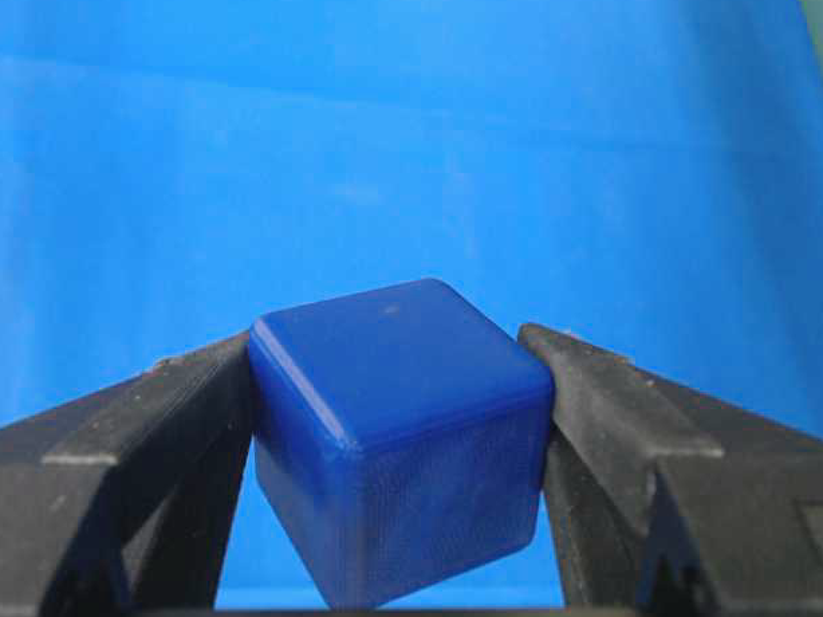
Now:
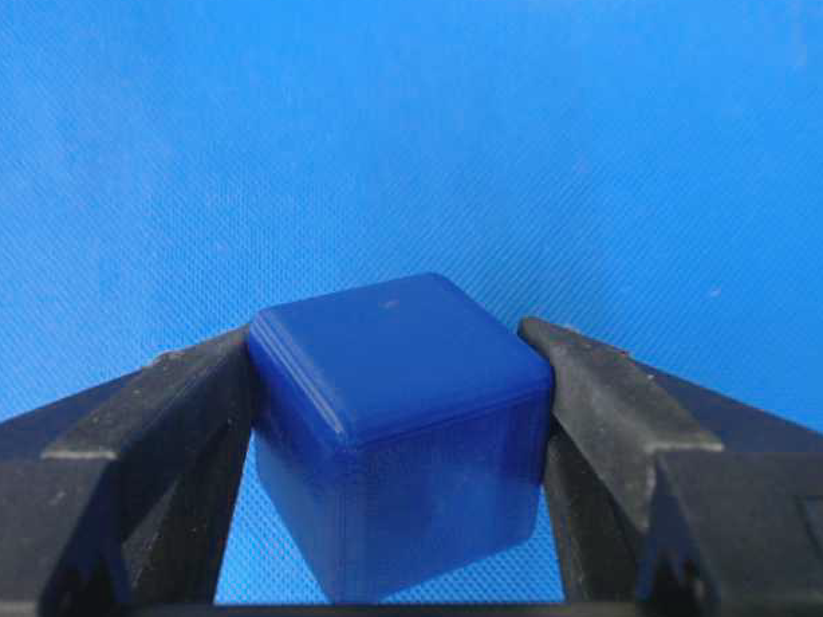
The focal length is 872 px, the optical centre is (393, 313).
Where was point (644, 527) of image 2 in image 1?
on the gripper
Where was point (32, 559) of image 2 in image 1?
on the gripper
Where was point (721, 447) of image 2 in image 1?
on the gripper
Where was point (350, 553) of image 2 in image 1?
moved
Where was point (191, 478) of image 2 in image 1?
on the gripper
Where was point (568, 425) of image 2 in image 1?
on the gripper
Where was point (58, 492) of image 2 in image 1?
on the gripper
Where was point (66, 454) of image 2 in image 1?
on the gripper
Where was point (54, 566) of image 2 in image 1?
on the gripper
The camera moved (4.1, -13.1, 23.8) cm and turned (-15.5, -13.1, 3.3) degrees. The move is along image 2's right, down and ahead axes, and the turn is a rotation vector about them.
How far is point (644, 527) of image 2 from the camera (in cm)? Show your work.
Same point in image 1: it moves with the camera, so can't triangulate
Depth ≈ 9.4 cm
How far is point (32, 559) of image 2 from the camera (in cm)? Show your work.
Same point in image 1: it moves with the camera, so can't triangulate
Depth ≈ 7.8 cm
